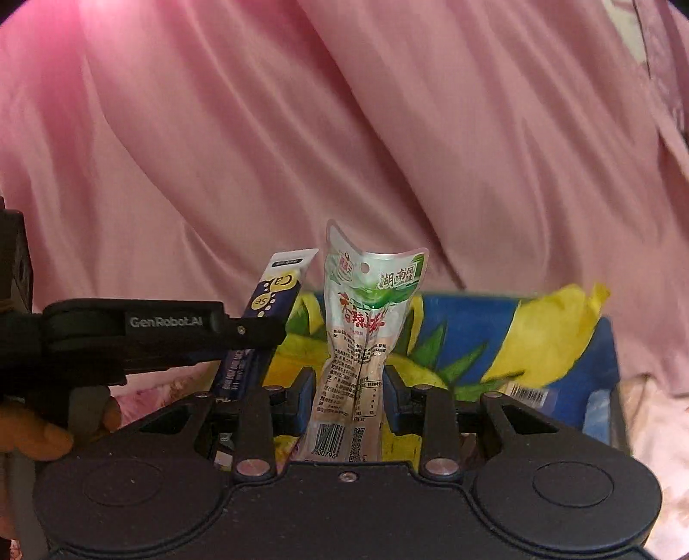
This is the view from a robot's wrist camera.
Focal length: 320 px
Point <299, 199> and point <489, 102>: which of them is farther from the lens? point <299, 199>
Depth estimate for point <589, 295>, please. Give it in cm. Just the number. 25.0
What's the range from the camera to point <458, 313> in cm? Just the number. 30.2
